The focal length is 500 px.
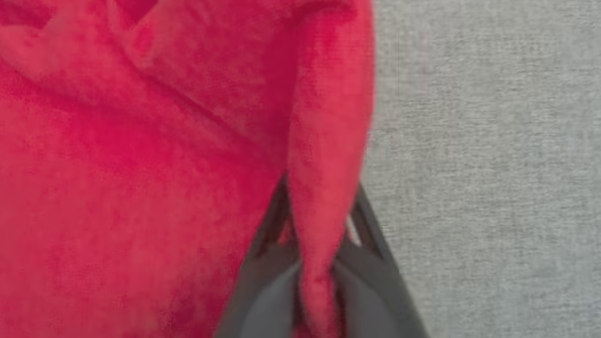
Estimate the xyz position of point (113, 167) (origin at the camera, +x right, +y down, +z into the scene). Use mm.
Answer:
(-56, 0, 149)

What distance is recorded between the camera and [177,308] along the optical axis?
14.7 cm

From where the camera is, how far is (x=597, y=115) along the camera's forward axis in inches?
7.19

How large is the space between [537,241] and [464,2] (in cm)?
9.1

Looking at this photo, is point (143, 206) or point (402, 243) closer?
point (143, 206)

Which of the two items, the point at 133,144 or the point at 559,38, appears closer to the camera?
the point at 133,144

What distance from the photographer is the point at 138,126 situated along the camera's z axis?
14.6 cm

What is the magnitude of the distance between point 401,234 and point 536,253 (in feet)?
0.162

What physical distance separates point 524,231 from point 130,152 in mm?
136

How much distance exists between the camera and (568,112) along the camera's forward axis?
7.14 inches

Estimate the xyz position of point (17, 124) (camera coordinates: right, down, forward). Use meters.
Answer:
(-0.085, -0.013, 0.147)

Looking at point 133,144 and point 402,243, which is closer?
point 133,144

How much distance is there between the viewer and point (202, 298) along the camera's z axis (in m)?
0.147

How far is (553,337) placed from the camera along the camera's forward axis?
17.5 cm

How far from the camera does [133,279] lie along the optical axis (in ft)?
0.486

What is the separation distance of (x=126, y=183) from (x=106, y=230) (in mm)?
15

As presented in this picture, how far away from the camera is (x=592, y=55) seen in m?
0.184

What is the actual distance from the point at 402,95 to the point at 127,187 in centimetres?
9.7

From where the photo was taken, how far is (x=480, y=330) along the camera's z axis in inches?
6.79

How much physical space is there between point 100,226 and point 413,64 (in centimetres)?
11.8

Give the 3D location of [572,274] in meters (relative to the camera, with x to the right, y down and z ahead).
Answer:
(0.096, 0.037, 0.177)
